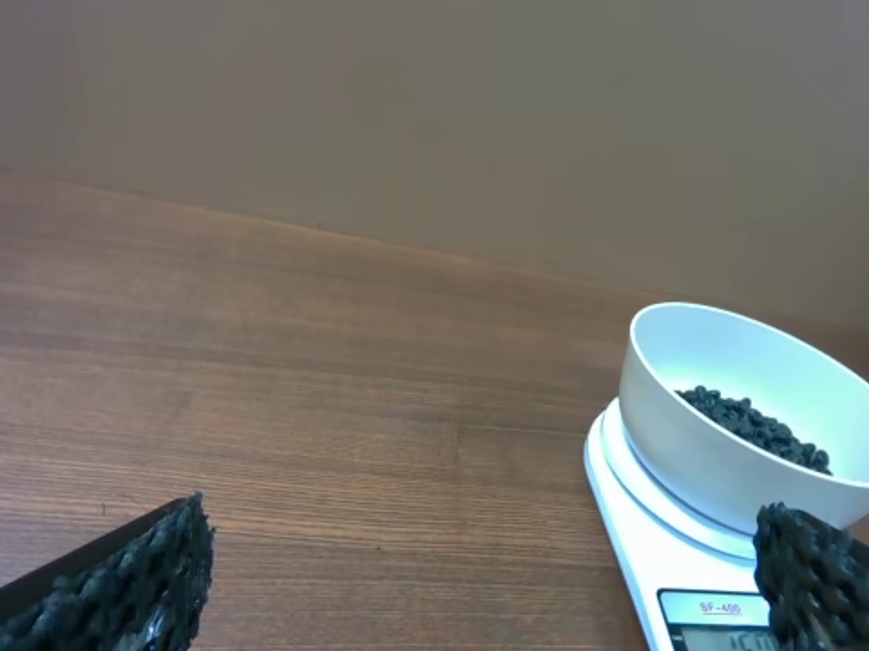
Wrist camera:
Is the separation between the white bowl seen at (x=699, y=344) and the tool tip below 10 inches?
no
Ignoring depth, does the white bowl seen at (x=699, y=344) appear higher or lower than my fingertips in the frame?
higher
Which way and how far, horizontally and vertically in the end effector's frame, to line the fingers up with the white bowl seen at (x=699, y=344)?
5.5 inches to the right and 4.6 inches down
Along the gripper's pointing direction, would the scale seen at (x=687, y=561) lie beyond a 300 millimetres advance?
no
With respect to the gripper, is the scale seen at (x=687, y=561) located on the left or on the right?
right
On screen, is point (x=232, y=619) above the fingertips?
no
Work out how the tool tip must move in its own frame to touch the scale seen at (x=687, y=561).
3.9 inches to the right, 6.8 inches down and 5.9 inches forward
